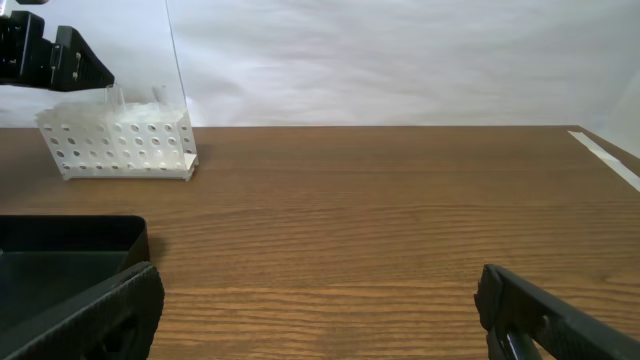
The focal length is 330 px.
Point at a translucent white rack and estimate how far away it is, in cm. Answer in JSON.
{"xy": [132, 141], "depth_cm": 42.3}
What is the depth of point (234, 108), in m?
0.605
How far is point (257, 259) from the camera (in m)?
0.338
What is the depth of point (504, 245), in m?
0.365
